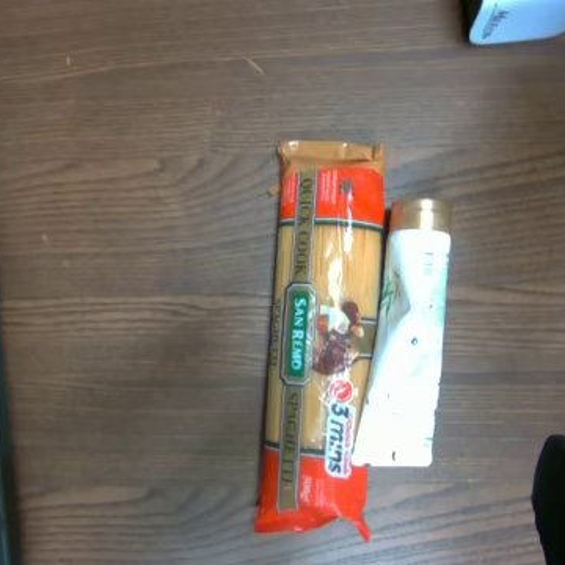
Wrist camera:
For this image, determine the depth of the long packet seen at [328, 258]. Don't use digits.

forty centimetres

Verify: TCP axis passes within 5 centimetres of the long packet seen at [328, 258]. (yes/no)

no

